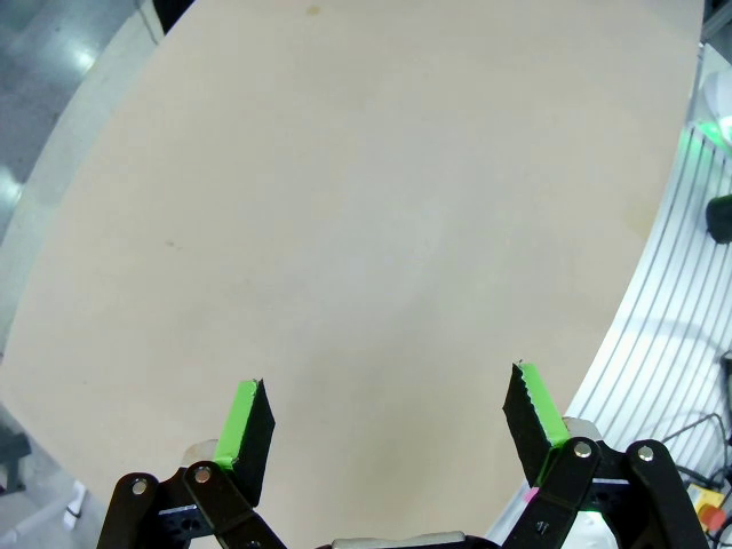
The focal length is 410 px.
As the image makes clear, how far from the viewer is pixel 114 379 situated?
0.385 m

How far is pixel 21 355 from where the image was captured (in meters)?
0.389

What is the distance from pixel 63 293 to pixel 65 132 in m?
1.436

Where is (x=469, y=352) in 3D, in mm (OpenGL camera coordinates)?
(98, -69, -381)

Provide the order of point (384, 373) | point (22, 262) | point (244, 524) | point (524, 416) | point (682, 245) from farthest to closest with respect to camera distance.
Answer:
point (22, 262)
point (682, 245)
point (384, 373)
point (524, 416)
point (244, 524)

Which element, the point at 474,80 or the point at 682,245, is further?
the point at 682,245

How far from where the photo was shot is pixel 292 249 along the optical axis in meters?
0.389

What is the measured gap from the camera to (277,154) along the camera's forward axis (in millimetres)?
394

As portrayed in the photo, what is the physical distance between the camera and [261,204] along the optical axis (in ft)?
1.286

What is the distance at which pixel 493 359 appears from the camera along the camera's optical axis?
14.98 inches

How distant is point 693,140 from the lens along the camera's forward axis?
53.5 centimetres

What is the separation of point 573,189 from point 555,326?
0.470ft

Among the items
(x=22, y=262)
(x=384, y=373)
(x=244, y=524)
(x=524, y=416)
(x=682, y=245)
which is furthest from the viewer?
(x=22, y=262)

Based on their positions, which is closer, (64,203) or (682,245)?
(64,203)

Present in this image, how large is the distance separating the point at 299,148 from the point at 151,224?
17.4cm

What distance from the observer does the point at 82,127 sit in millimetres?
1319

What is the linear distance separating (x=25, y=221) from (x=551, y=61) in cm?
187.0

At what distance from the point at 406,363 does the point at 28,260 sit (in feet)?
5.565

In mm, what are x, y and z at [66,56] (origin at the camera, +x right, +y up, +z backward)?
(-1380, 1035, -1352)

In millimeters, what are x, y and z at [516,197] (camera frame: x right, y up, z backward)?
(150, 83, -388)

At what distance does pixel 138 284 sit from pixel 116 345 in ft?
0.242

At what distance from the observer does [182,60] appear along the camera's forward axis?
403 millimetres

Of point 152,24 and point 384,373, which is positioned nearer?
point 384,373
